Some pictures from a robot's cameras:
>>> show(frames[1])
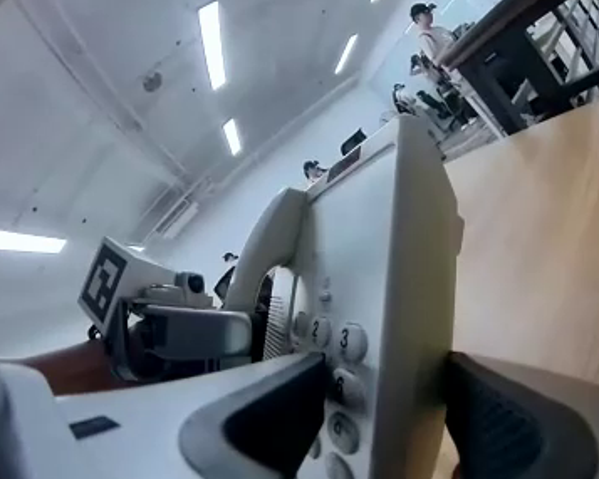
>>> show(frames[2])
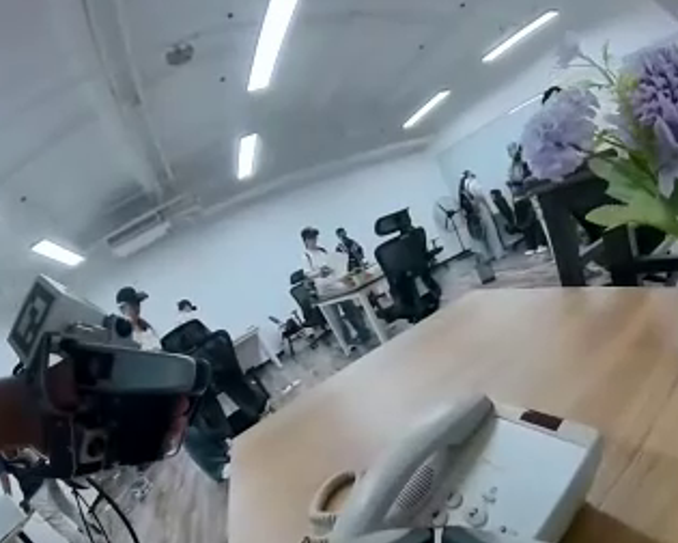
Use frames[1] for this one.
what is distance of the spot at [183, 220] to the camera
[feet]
17.5
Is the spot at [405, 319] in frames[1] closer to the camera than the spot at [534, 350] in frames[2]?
Yep.
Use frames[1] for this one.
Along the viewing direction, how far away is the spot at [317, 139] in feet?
17.6
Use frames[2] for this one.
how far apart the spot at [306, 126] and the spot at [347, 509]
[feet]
18.1
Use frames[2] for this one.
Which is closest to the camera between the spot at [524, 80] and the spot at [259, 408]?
spot at [259, 408]
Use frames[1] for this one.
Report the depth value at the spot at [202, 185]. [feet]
17.5
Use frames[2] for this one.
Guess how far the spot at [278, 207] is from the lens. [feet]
18.3
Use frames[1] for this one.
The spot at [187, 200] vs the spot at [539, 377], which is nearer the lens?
spot at [539, 377]
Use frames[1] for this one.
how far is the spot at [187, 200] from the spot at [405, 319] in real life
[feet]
18.8
